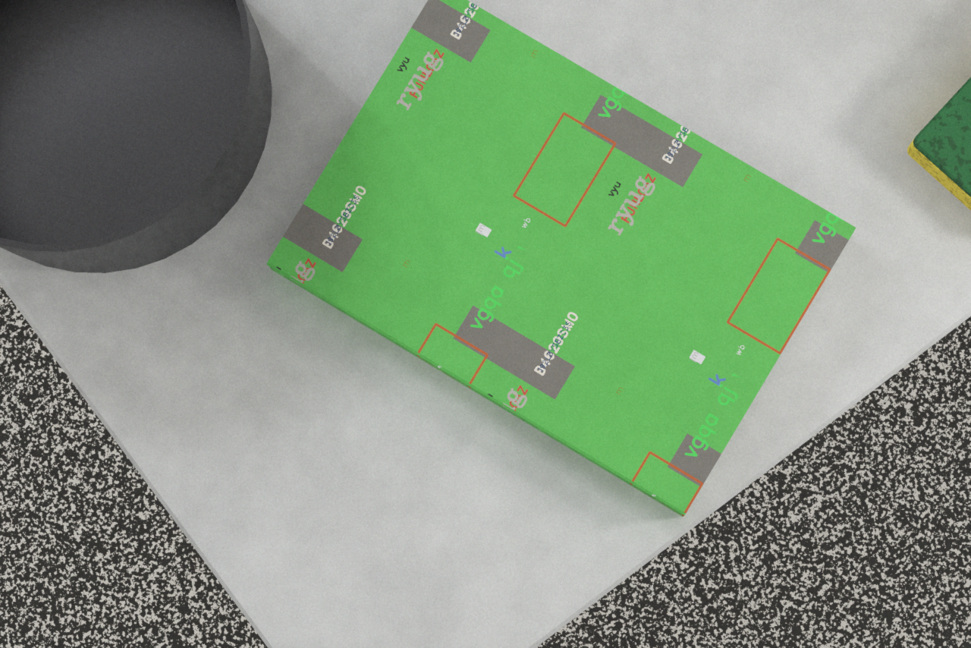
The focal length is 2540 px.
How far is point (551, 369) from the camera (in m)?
1.154
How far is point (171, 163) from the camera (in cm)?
119.1
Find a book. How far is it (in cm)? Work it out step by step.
Location: (561, 249)
Edge pixels: (352, 122), (769, 372)
Size in pixels = √((769 - 352)² + (372 - 122)²) = 486 px
Real size ≈ 22.2 cm
Depth = focal length · real size / size in pixels = 2540 · 22.2 / 486 = 116.0 cm
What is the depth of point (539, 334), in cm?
115.6
